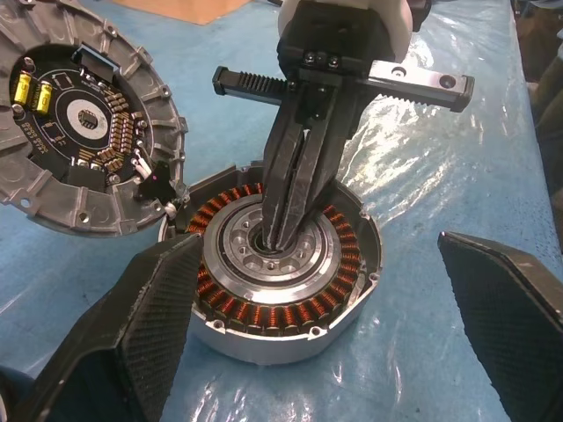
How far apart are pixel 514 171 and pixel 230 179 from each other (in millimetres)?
200

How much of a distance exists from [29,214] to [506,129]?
0.321 metres

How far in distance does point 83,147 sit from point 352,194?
11.1 centimetres

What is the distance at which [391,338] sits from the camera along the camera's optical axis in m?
0.147

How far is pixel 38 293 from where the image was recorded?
150mm

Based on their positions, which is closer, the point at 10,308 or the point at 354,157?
the point at 10,308

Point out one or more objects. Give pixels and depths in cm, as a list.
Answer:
- motor housing [265, 311]: 12.8 cm

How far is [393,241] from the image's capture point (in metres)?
0.184

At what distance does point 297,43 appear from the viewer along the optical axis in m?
0.138

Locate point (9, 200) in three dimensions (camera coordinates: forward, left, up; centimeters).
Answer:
(9.4, 7.5, 0.4)

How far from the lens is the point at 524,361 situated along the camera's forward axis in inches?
2.62

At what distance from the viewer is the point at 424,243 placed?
0.608 feet

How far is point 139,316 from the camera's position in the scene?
0.063 meters

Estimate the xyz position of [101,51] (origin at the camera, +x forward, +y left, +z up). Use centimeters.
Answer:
(13.4, 7.1, 6.5)

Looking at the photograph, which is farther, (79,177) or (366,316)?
(366,316)

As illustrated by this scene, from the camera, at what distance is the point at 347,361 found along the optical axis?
0.139 meters

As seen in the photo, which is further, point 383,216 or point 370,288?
point 383,216
